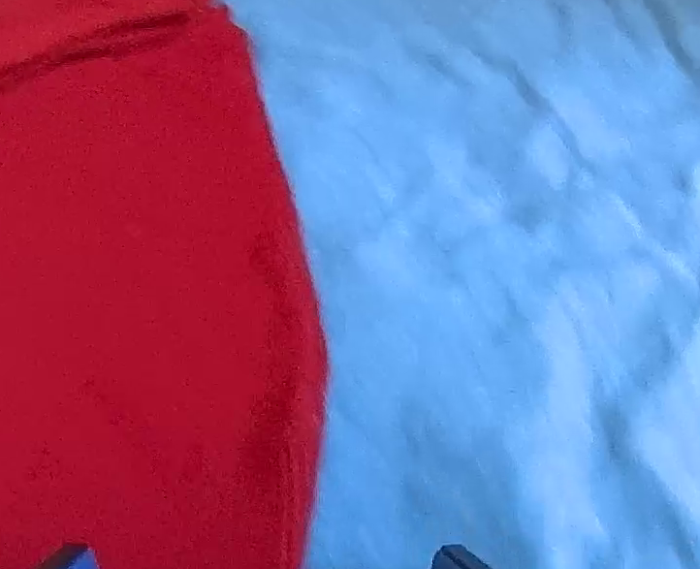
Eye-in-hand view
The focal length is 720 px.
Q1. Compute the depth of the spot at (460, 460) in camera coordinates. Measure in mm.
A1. 174 mm

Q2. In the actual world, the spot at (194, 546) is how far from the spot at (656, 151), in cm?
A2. 22.7 cm

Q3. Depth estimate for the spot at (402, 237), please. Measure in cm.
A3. 23.6 cm

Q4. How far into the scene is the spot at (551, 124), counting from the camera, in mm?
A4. 284 mm

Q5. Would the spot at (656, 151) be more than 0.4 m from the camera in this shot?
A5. no

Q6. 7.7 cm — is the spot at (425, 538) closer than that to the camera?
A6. no

